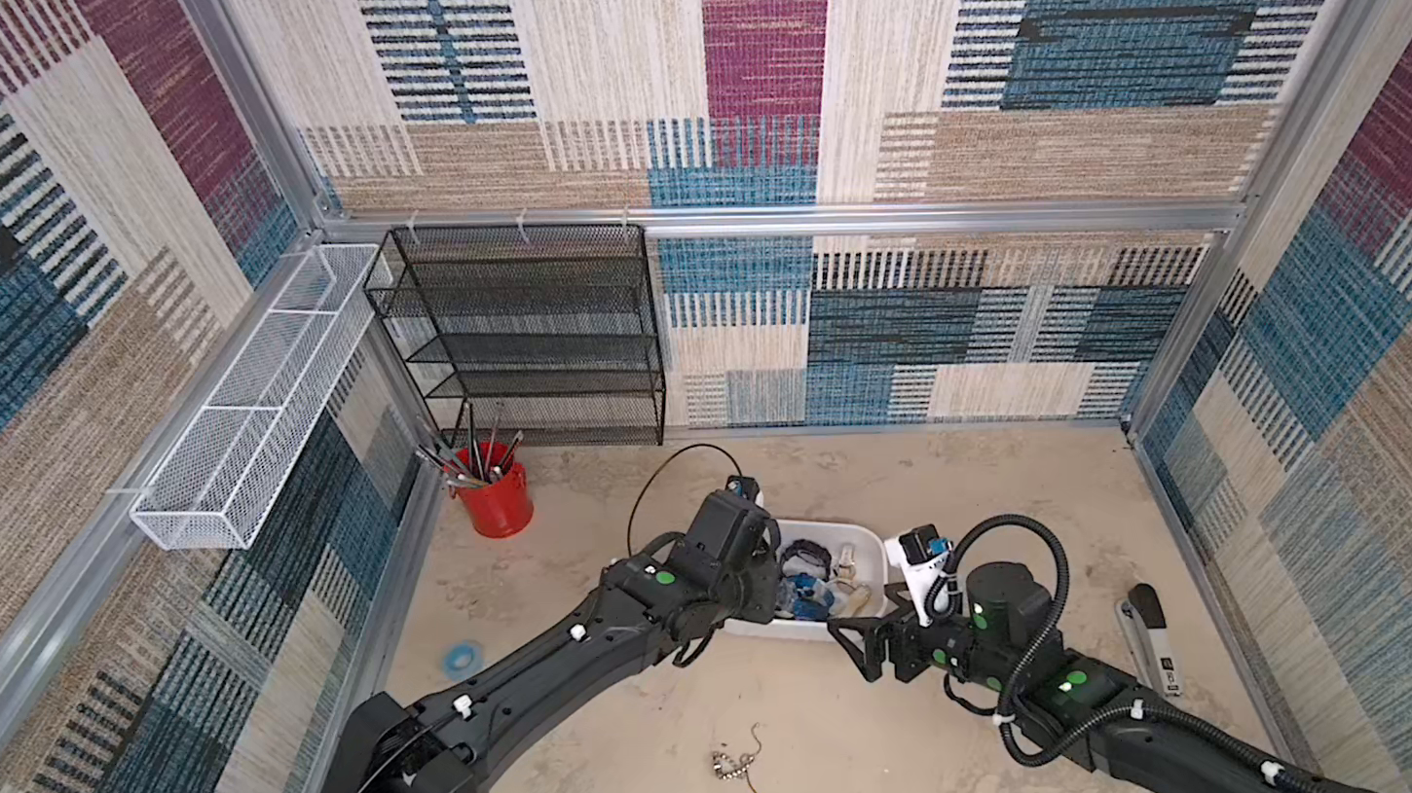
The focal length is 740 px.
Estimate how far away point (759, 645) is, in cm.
98.1
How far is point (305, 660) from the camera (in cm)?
92.7
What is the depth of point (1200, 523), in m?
1.11
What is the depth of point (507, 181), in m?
0.92
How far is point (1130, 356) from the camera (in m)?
1.17
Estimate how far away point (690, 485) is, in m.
1.17
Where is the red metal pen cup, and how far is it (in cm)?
(501, 506), 106.6 cm
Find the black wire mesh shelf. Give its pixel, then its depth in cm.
(528, 329), 110.9 cm
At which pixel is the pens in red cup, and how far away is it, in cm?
(478, 471), 106.6 cm
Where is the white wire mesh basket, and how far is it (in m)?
(218, 476), 0.722 m
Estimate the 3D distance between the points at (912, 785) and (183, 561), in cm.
81.0
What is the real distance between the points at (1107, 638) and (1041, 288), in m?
0.51
